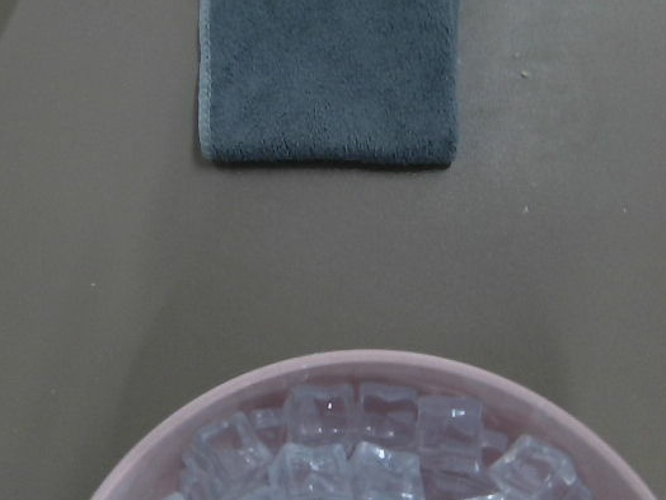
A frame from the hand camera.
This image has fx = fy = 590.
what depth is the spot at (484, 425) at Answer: 8.0 inches
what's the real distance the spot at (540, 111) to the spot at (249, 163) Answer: 5.7 inches
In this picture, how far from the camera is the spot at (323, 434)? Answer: 8.2 inches
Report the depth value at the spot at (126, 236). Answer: 11.1 inches
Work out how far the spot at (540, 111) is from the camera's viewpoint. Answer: 11.6 inches
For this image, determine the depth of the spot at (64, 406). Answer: 10.6 inches
